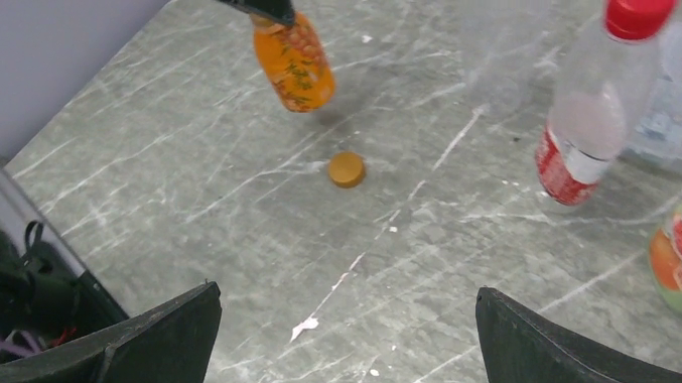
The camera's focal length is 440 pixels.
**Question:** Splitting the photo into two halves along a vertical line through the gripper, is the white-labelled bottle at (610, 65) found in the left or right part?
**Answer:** right

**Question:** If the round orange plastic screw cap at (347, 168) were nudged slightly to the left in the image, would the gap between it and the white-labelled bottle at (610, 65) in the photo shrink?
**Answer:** no

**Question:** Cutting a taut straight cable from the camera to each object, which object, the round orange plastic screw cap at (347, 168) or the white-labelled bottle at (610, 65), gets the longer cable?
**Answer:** the round orange plastic screw cap

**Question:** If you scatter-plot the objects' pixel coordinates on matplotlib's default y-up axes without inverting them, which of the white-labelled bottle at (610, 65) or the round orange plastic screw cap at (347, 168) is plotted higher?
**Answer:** the round orange plastic screw cap

